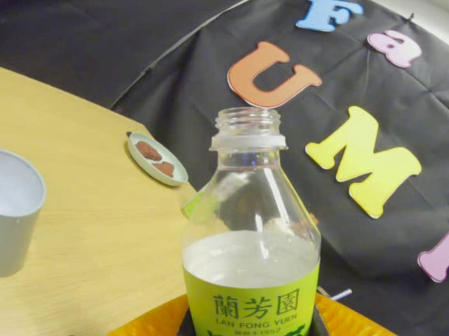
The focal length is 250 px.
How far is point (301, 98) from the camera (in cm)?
73.1
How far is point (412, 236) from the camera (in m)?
0.606
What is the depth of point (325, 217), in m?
0.681
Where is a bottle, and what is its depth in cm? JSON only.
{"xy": [250, 233], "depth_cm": 9.1}
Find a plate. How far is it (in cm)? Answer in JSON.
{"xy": [177, 179], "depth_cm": 64.2}
